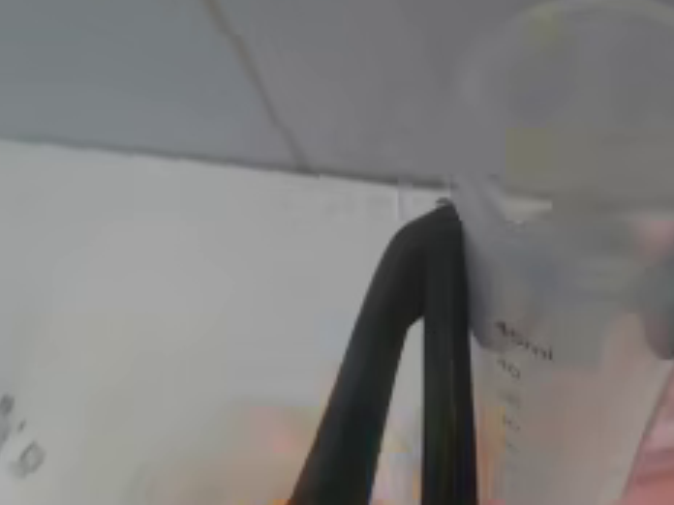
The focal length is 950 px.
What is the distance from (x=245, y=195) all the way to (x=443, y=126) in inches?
5.66

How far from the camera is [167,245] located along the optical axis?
0.564 meters

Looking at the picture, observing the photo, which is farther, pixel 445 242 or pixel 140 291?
pixel 140 291

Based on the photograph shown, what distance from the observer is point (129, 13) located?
484 millimetres

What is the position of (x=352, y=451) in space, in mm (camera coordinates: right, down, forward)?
(2, 19, 91)

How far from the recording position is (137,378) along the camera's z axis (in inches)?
20.34

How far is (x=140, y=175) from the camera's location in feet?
1.969

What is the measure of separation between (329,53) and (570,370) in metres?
0.357

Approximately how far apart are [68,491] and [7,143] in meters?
0.260

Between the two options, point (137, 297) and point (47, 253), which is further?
point (47, 253)

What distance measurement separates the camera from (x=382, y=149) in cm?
50.8

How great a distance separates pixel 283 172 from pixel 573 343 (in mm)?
462

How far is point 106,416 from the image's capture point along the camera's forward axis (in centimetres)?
51.0

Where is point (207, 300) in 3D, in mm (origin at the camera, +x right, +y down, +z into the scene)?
(-68, 26, 532)

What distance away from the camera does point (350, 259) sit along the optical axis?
1.697ft

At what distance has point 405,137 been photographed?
493mm

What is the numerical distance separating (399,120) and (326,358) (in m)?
0.126

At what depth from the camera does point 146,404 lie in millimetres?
505

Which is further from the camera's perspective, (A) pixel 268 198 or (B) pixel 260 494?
(A) pixel 268 198

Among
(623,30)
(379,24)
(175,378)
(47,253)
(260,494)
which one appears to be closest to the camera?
(623,30)

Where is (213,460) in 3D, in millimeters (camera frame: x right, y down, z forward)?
(-58, 102, 475)

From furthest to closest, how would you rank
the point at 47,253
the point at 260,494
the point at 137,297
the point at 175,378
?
the point at 47,253
the point at 137,297
the point at 175,378
the point at 260,494

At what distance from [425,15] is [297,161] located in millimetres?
165
